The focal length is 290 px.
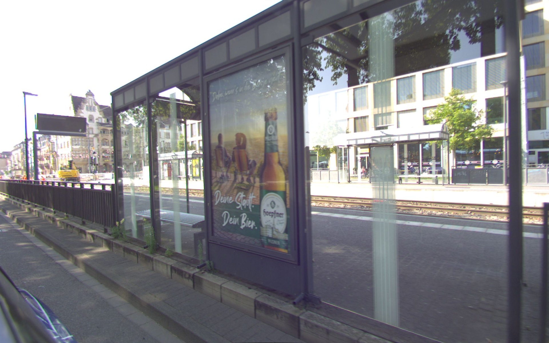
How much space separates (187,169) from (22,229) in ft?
18.6

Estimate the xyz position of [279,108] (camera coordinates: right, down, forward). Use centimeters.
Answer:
(8, -53, 253)

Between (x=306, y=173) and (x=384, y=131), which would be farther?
(x=306, y=173)

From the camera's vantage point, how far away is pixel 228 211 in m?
7.25

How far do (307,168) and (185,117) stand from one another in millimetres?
4557

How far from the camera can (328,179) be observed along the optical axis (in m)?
2.17

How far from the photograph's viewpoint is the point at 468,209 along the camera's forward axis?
336 inches

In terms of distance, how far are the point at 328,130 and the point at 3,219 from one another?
12.8 metres

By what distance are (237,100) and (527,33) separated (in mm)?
2174

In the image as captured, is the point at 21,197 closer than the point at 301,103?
No

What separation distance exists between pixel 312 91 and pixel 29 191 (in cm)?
1286

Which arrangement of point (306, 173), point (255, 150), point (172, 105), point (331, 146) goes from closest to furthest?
point (331, 146), point (306, 173), point (255, 150), point (172, 105)

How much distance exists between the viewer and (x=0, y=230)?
26.4 feet

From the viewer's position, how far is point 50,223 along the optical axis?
26.1 ft

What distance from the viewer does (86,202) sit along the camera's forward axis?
6.15 m

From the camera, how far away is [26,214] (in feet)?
33.1

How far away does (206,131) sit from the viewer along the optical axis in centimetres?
322

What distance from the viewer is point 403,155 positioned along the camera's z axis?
190 centimetres

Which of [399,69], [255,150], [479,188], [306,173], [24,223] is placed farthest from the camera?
[479,188]

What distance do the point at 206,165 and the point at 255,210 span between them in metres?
4.06

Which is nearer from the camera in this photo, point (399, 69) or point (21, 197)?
point (399, 69)

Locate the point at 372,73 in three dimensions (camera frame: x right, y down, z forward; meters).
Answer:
(0.70, -0.64, 1.95)

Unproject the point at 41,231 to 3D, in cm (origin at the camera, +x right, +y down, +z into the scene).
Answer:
(-555, 145, 691)
